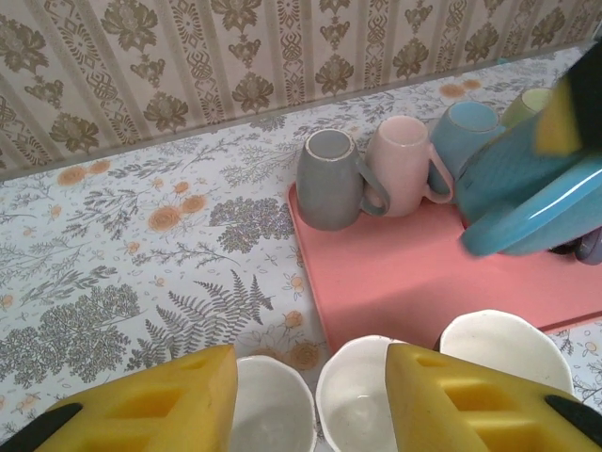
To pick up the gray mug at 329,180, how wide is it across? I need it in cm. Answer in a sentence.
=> The real-world width of the gray mug at 329,180 is close to 8.4 centimeters.
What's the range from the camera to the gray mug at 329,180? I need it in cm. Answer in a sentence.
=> The gray mug at 329,180 lies at roughly 38.6 centimeters from the camera.
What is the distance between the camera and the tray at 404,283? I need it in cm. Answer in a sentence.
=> The range from the camera to the tray at 404,283 is 39.7 centimeters.
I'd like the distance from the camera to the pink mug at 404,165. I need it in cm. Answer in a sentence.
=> The pink mug at 404,165 is at a depth of 39.5 centimeters.
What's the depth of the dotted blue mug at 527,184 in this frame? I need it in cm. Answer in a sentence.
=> In this image, the depth of the dotted blue mug at 527,184 is roughly 19.4 centimeters.
